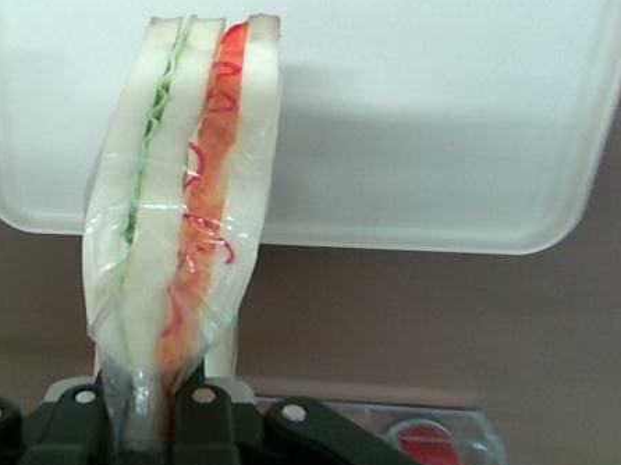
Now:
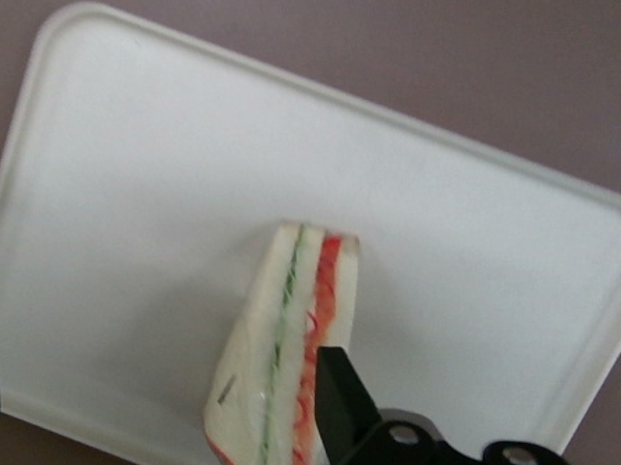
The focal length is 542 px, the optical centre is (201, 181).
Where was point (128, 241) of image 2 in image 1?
[112, 16]
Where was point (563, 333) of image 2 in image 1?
out of view
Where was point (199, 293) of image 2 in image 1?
hidden
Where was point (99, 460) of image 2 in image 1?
hidden
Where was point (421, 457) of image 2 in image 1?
on the gripper
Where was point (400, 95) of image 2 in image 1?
out of view
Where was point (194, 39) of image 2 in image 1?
out of view
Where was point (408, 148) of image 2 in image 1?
out of view
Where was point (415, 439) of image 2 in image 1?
on the gripper
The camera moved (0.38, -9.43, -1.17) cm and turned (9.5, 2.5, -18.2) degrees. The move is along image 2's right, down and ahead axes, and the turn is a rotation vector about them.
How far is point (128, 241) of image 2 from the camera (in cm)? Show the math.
In image 1: (112, 16)
Lens distortion: small
Without the rotation = (112, 16) rotated by (-9.5, -2.5, 18.2) degrees = (132, 86)
Shift in y = 86 - 241 = -155 px
Pixels from centre = 86 - 181 = -95 px
Depth = (focal length * move down - pixels from centre * move ahead) / shift = (542 * (-9.43) - (-95) * (-1.17)) / (-155) = (-5111.06 - 111.15) / (-155) = -5222.21 / (-155) = 33.7 cm
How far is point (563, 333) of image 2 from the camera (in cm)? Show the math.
In image 1: out of view, so can't triangulate
Depth ≈ 32.0 cm
